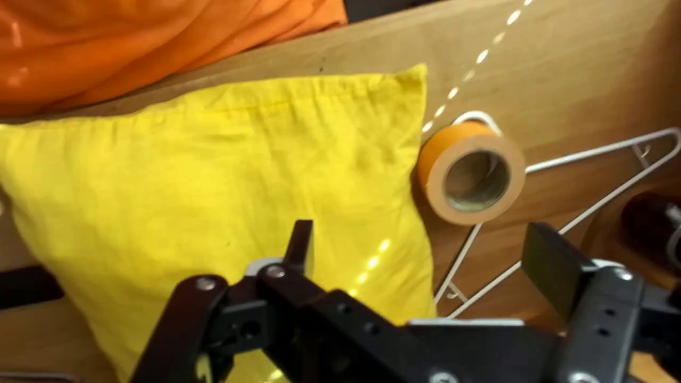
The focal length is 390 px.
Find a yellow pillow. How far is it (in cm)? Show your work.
Position in the image: (239, 175)
Opposite edges: (37, 258), (410, 191)
Apparent span = √((410 − 37)² + (258 − 191)²) = 379 px
Real span ≈ 37.5 cm
Depth = focal length × real span ÷ apparent span = 390 × 37.5 ÷ 379 = 38.6 cm
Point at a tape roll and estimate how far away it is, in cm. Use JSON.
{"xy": [435, 151], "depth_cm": 44.9}
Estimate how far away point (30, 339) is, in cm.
53.5
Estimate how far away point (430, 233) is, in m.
0.537
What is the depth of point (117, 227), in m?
0.371
